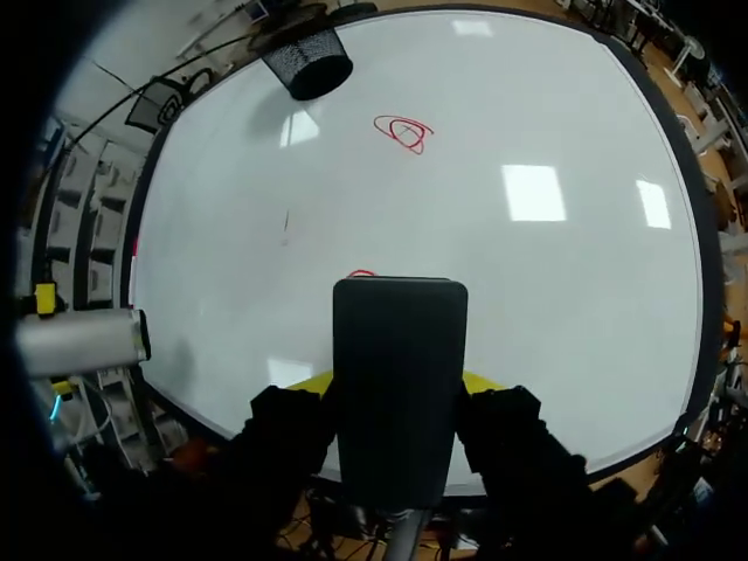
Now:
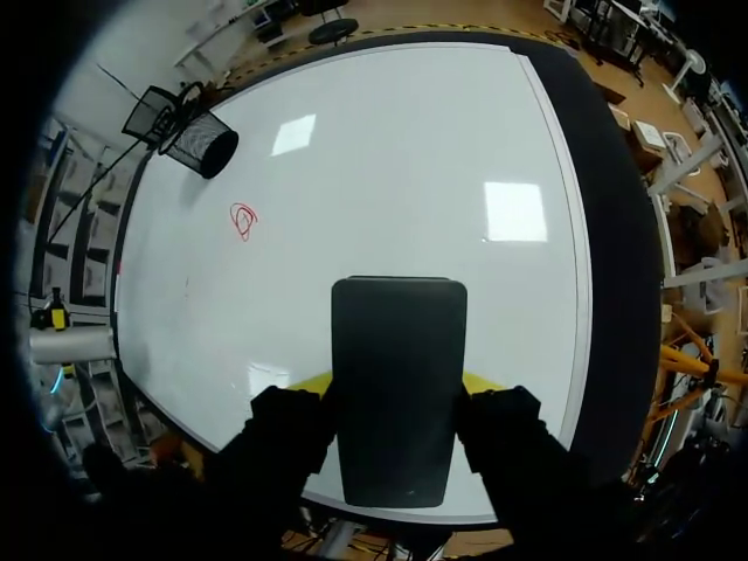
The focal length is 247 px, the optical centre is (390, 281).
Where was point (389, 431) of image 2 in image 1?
moved
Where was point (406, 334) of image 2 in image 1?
moved
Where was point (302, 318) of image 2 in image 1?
[536, 241]
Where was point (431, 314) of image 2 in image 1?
moved
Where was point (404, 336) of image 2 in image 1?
moved
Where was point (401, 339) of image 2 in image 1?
moved
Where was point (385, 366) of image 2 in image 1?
moved
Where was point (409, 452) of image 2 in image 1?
moved
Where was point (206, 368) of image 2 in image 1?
hidden
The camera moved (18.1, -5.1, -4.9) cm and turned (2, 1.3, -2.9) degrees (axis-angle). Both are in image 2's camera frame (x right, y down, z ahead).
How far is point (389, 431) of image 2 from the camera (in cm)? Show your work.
In image 1: it moved, so can't triangulate
Depth by eye ≈ 8.4 cm
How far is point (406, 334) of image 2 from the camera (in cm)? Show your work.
In image 1: it moved, so can't triangulate
Depth by eye ≈ 8.6 cm
